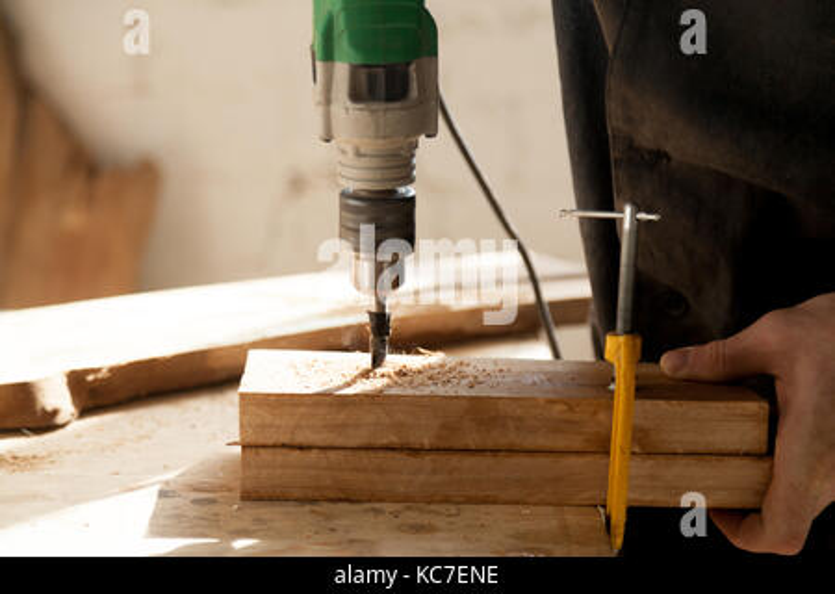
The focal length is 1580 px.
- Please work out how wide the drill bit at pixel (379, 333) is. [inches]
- 0.6 in
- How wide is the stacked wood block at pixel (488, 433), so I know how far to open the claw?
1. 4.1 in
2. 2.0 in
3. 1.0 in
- 1
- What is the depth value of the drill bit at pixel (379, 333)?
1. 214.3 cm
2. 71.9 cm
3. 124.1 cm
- 3
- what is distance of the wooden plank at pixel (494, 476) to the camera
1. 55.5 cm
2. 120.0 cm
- 2
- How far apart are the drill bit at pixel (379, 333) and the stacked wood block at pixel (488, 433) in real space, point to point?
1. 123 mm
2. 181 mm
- 1
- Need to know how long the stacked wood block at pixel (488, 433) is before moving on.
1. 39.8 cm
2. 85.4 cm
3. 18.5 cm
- 1
